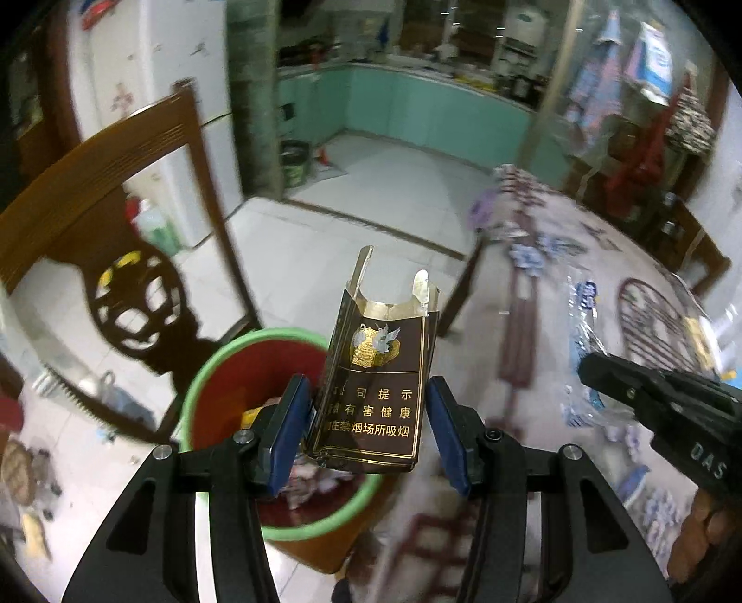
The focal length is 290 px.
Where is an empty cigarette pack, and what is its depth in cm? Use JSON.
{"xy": [378, 371], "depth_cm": 12.0}
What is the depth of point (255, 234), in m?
1.44
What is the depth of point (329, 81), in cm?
177.1
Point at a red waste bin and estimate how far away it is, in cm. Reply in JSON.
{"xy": [218, 367], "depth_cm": 31.8}
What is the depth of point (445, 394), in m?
0.10
